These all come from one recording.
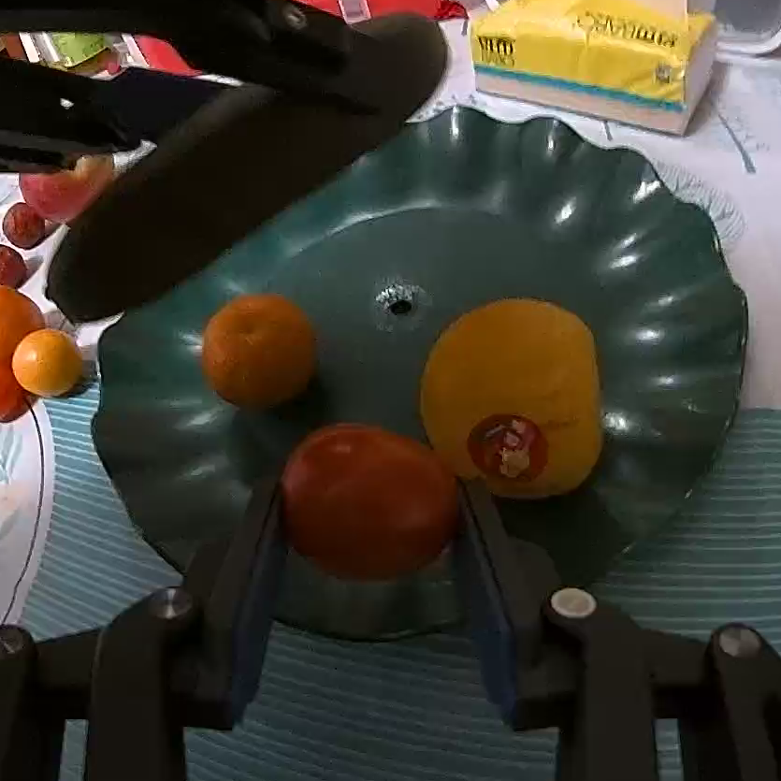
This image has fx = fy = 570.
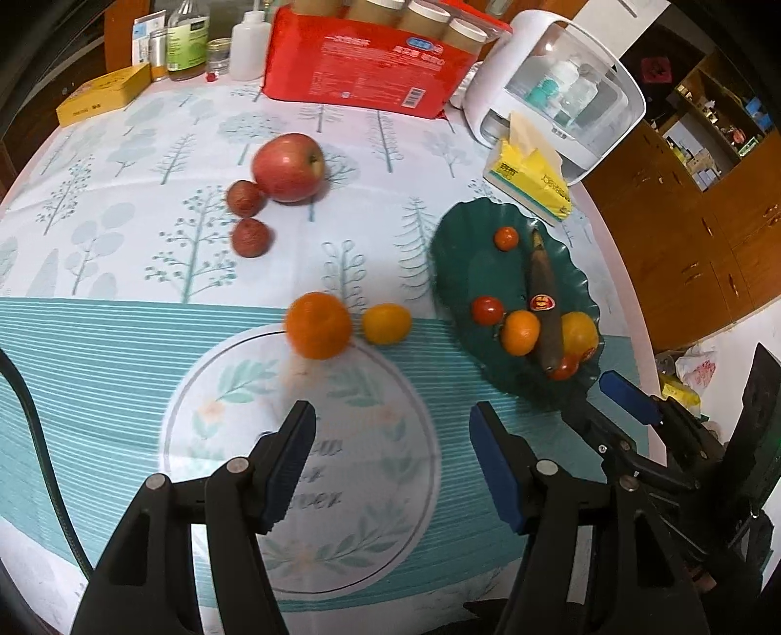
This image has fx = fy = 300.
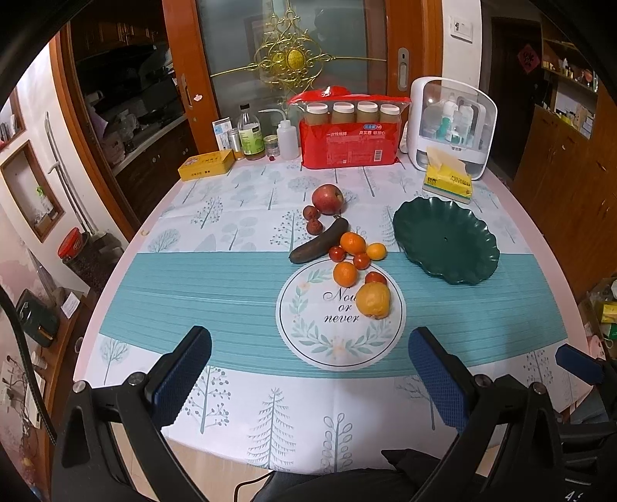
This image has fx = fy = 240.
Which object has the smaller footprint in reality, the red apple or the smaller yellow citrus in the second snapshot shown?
the smaller yellow citrus
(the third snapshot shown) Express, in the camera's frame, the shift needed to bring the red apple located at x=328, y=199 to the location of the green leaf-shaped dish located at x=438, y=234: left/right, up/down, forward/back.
23 cm right; 7 cm down; 3 cm back
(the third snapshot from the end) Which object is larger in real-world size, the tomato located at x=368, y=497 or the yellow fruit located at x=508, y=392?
the yellow fruit
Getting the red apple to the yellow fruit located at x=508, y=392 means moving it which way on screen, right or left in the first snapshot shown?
right
